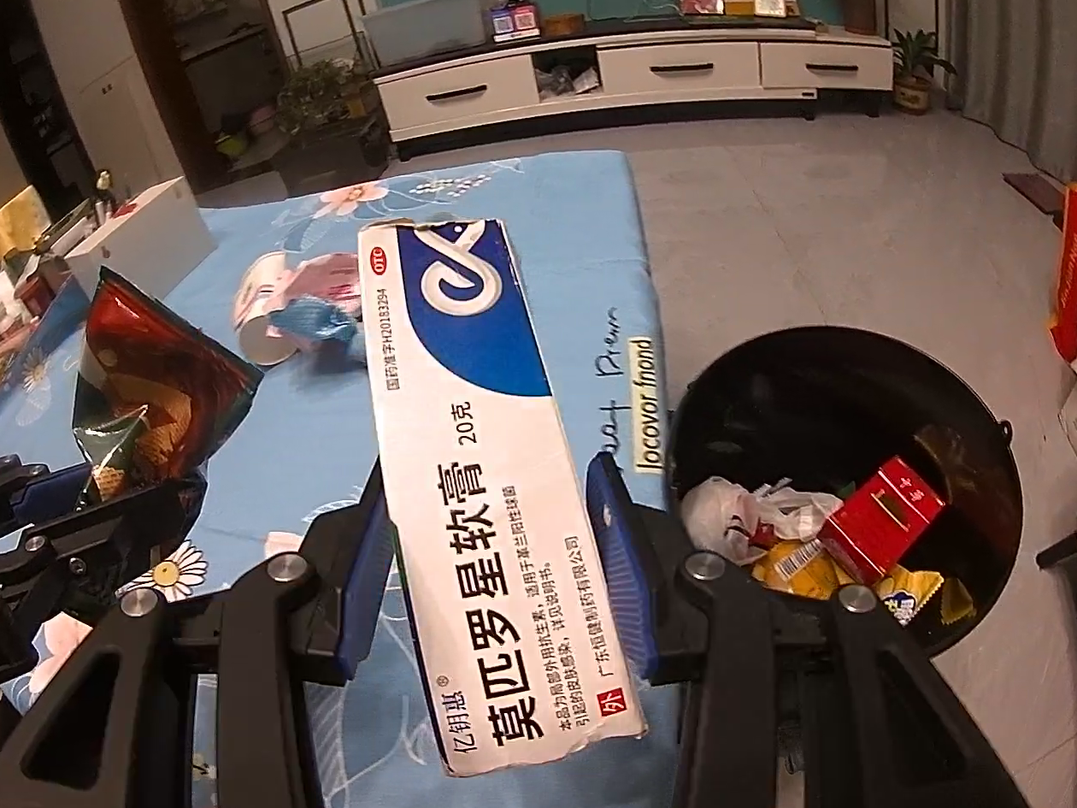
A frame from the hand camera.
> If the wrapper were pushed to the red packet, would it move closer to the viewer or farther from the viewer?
farther
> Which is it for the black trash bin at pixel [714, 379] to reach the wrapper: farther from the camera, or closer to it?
closer
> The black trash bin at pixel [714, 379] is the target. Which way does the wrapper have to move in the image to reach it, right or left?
right
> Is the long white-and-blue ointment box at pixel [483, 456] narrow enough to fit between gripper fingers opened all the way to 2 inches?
yes
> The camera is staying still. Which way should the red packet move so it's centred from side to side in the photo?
left
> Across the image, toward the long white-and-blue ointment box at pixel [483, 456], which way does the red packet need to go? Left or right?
left
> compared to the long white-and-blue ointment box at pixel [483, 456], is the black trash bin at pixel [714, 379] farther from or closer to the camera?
farther
